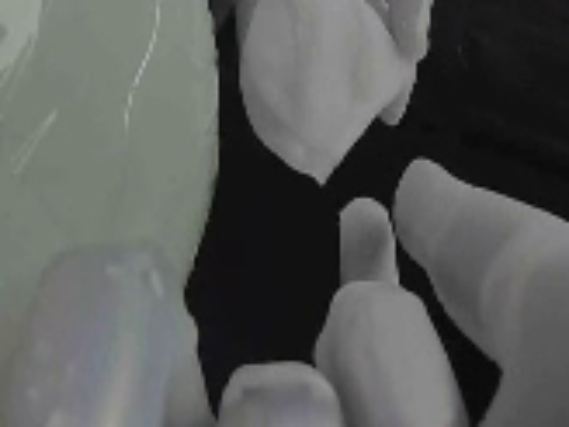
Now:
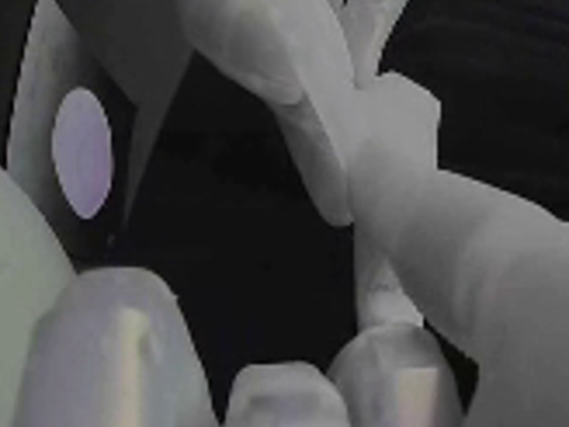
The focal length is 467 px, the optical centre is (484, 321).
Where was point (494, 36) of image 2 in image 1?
[567, 12]
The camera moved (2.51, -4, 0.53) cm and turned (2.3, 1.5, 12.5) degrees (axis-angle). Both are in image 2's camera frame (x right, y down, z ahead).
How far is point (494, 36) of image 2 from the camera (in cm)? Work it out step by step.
Same point in image 1: (567, 12)
Lens distortion: too large to triangulate
Estimated depth ≈ 128.9 cm
